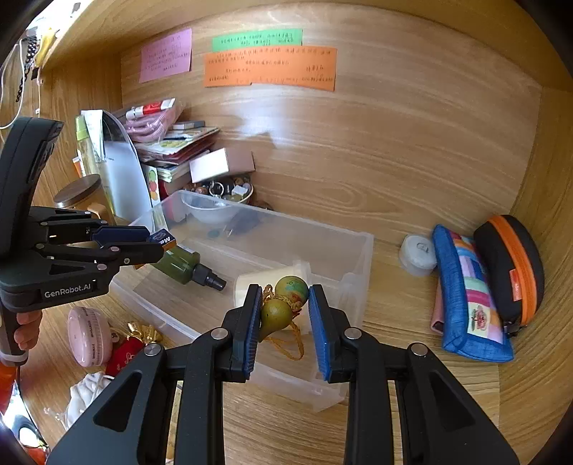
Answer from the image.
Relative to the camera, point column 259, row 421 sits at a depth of 13.6 centimeters.
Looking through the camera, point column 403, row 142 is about 24.0 centimeters away.
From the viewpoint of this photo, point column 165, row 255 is 22.1 centimeters away.
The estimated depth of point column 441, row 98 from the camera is 18.2 centimeters.
